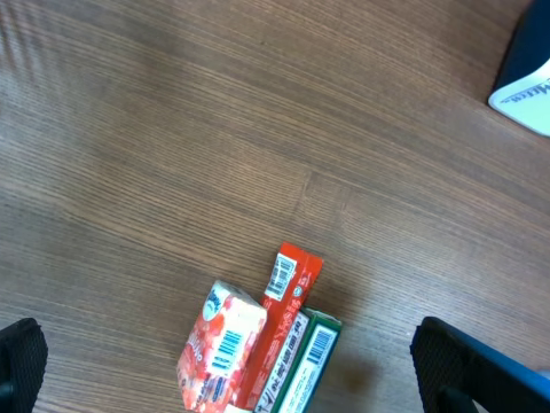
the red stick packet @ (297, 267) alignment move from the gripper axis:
right: 0.050 m, down: 0.093 m
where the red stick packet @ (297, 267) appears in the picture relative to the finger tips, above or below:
above
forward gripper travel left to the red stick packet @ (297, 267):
0.162 m
